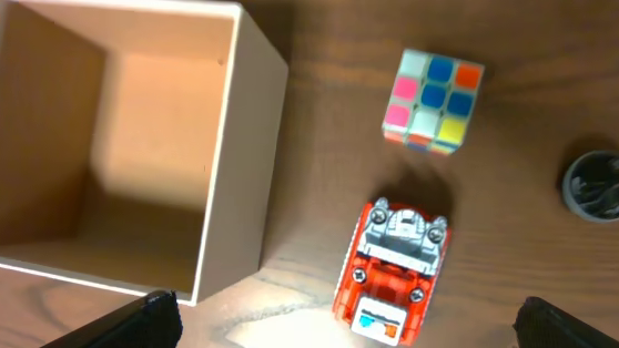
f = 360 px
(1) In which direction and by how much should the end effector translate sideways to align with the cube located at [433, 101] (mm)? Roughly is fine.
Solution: Best guess: 59 mm right.
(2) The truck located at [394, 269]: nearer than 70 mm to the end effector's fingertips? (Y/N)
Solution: N
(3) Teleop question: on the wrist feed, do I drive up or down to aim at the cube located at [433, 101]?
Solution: Shift up, then it points at the cube located at [433, 101].
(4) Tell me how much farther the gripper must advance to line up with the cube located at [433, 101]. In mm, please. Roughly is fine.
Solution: Approx. 174 mm.
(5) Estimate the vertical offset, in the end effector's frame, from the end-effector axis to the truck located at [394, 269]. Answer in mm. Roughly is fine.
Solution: The gripper's vertical error to the truck located at [394, 269], expressed in its own frame, is 74 mm down.
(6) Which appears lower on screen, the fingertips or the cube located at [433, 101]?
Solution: In the frame, the fingertips appear lower than the cube located at [433, 101].
